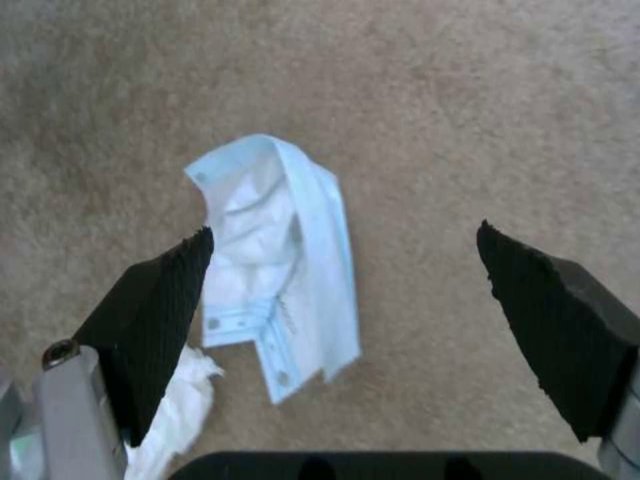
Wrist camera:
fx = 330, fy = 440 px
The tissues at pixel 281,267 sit 19.2 cm from the camera.
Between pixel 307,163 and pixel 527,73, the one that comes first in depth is pixel 307,163.
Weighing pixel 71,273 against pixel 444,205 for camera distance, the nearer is pixel 444,205.
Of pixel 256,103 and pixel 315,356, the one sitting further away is pixel 256,103.
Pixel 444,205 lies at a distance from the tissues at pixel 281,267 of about 10.1 cm.
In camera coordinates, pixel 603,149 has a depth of 18.4 cm.
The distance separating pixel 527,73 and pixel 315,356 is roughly 17.9 cm.
